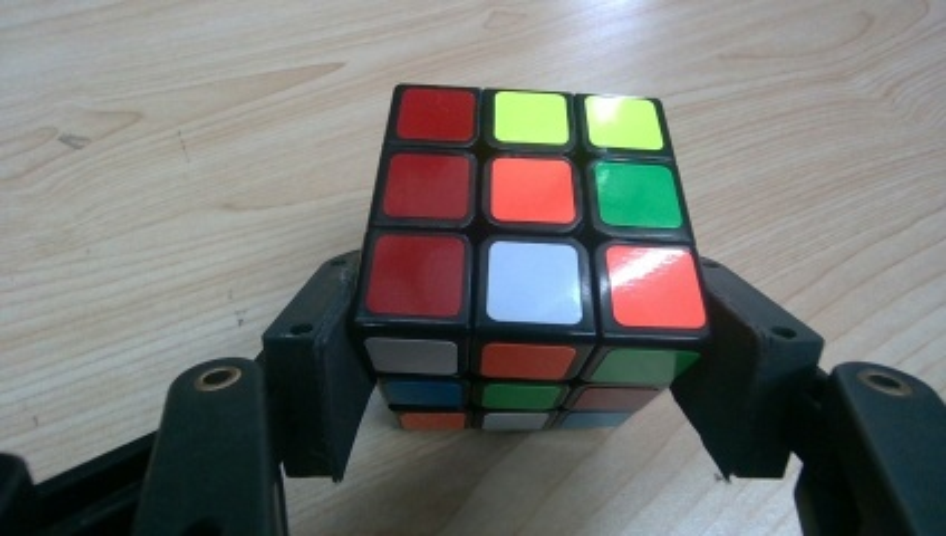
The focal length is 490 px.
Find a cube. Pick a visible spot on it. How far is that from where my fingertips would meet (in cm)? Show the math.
Where the fingertips would meet: pixel (514, 300), depth ≈ 11.4 cm
Cube: pixel (529, 322), depth ≈ 7.2 cm
Forward = object depth - fingertip depth = 7.2 - 11.4 = -4.2 cm
Right of the fingertips ≈ -0.1 cm
Down from the fingertips ≈ 0.1 cm
Distance = √(forward² + right² + down²) = √((-4.2)² + (-0.1)² + 0.1²) = 4.2 cm
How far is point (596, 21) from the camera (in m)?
0.22
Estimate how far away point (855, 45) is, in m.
0.22
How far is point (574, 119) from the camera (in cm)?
9.0
